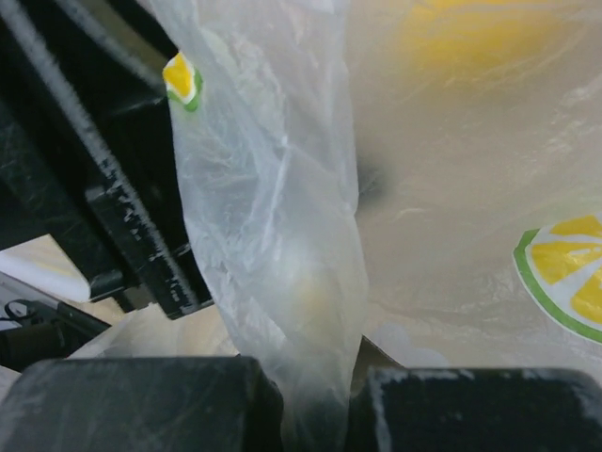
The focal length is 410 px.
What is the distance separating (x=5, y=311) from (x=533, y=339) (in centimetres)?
68.1

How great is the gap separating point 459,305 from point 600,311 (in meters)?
0.069

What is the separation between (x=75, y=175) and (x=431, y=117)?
19.5cm

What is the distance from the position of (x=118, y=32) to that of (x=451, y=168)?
189mm

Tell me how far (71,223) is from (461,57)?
0.691 ft

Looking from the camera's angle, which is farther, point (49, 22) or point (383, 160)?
point (383, 160)

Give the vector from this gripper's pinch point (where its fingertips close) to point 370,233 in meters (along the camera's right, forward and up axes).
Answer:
(0.039, 0.114, 0.024)

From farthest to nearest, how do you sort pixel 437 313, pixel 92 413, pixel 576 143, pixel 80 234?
pixel 437 313 > pixel 576 143 > pixel 80 234 > pixel 92 413

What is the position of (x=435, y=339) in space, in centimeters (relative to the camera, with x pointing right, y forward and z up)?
(8.0, 23.9, -6.8)

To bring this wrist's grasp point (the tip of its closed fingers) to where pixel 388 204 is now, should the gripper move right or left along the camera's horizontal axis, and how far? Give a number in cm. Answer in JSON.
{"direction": "right", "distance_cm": 4.9}

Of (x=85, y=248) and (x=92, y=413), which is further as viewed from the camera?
(x=85, y=248)

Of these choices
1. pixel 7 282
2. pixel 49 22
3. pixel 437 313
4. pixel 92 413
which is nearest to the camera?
pixel 92 413

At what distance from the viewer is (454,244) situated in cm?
23.2

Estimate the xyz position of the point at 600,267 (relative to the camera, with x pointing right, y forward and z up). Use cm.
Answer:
(14.5, 18.8, -2.0)

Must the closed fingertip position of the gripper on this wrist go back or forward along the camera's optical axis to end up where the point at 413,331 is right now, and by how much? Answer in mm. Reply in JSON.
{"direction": "forward", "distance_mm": 99}

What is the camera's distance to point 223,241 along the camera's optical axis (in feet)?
0.317

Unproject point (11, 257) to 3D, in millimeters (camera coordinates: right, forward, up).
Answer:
(-241, 350, -26)

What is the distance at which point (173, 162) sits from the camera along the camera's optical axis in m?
0.110

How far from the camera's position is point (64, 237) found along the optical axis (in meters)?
0.109

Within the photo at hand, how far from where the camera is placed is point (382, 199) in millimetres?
255

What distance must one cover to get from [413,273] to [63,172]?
0.199m

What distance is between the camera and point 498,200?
216 millimetres

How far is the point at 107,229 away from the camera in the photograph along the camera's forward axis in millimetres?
107

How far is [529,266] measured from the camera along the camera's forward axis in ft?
0.679

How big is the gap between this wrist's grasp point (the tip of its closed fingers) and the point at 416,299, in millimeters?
121

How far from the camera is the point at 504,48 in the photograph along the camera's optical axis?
0.210m

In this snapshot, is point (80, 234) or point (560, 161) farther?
point (560, 161)
